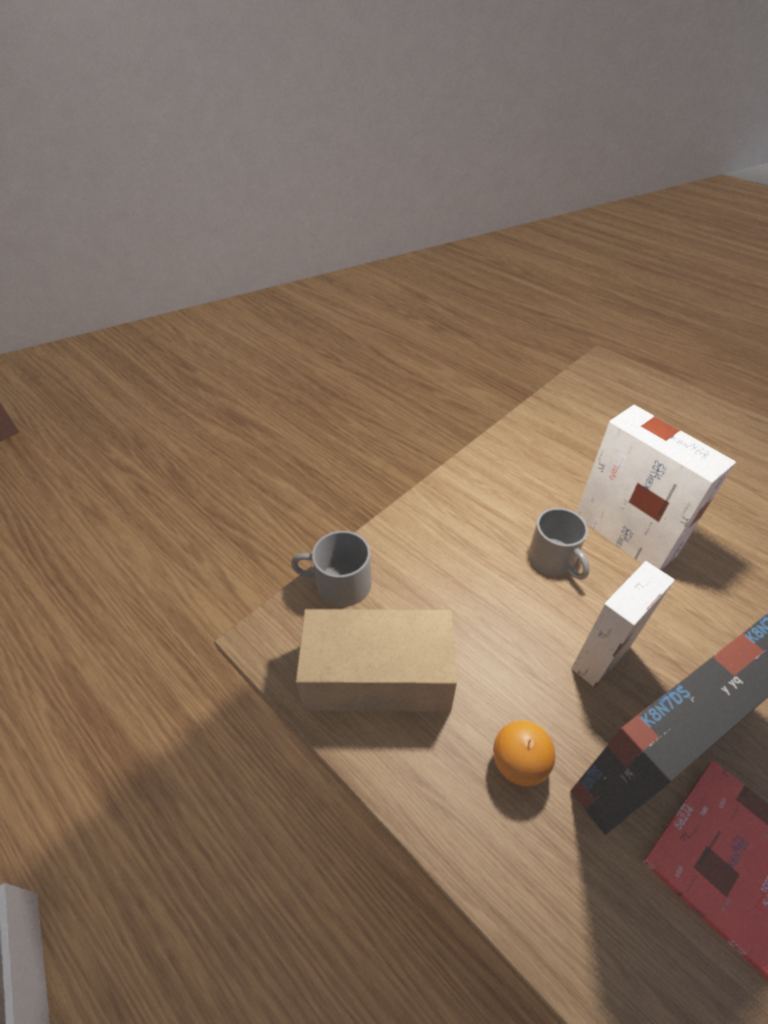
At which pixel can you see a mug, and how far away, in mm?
[339, 561], 906 mm

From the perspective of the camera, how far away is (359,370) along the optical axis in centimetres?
245.8

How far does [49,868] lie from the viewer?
1233 mm

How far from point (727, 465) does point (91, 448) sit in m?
2.107

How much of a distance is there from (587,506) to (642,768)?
1.610ft

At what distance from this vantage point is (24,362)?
99.56 inches

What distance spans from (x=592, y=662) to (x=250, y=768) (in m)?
0.965

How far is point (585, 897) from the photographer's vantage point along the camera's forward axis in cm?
61.2

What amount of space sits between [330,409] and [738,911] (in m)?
1.975

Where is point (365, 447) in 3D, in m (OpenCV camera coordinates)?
(-0.070, -0.244, 2.127)

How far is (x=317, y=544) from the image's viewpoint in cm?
83.8

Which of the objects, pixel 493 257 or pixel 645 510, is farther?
pixel 493 257

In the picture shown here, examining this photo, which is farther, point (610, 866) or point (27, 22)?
point (27, 22)

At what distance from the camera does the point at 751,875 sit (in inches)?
24.18

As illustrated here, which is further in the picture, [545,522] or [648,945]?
[545,522]

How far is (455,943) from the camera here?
1139 millimetres

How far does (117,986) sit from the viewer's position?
110.0cm

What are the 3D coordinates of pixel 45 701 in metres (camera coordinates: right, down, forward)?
(-0.893, 0.500, 1.484)
